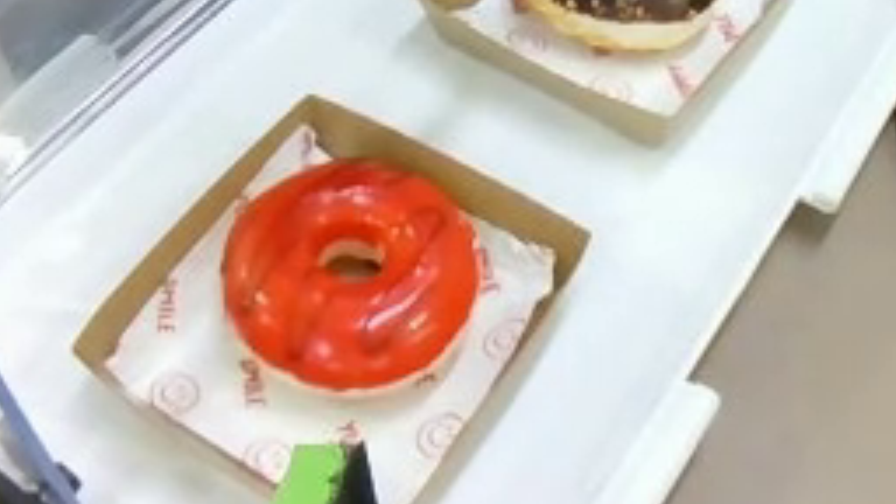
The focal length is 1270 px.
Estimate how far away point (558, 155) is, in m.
0.52
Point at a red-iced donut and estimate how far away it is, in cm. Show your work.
Location: (351, 264)
Edge pixels: (225, 276), (477, 276)
Size in the image = 477 - 225 = 252 px
Actual size: about 9.0 cm
Distance = focal length * actual size / size in the image = 1270 * 9.0 / 252 = 45.4 cm
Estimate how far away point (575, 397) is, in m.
0.44
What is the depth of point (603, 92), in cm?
53.3
